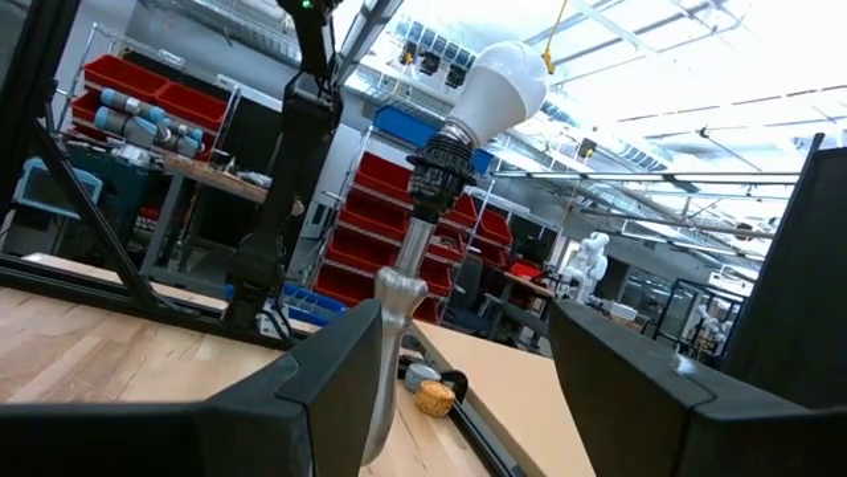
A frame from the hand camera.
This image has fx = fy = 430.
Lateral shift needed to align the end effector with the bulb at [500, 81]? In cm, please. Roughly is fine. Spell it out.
Right four centimetres.

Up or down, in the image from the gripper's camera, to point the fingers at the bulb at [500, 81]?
Up.

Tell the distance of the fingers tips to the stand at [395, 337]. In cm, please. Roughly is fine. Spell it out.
Twenty centimetres.

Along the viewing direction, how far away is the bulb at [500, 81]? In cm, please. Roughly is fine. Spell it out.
Twenty-nine centimetres.

